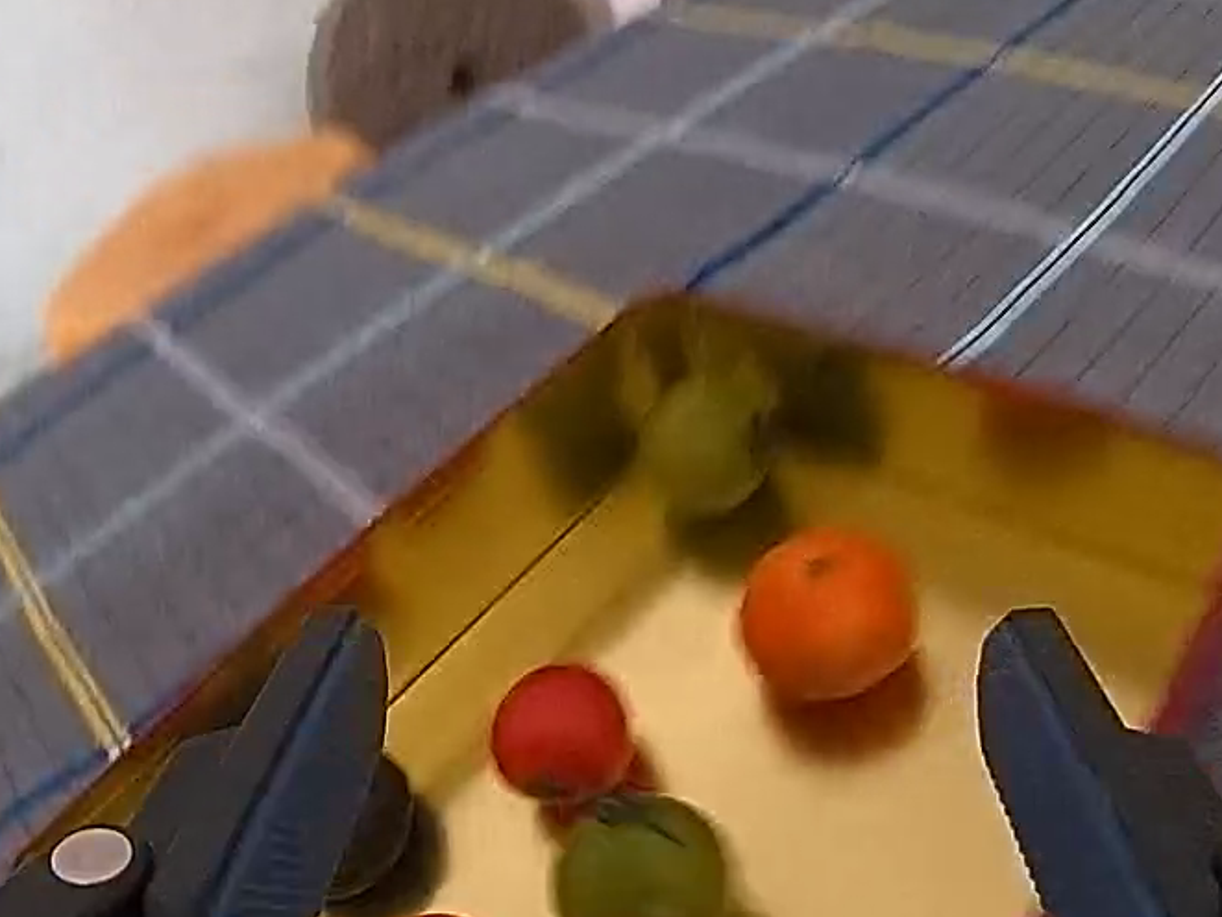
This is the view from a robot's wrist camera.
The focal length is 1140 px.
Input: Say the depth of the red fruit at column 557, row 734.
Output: ~23.2 centimeters
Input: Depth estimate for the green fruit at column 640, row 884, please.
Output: ~19.2 centimeters
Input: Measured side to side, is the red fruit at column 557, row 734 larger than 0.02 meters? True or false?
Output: true
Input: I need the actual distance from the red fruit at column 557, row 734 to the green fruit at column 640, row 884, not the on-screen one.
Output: ~4.7 centimeters
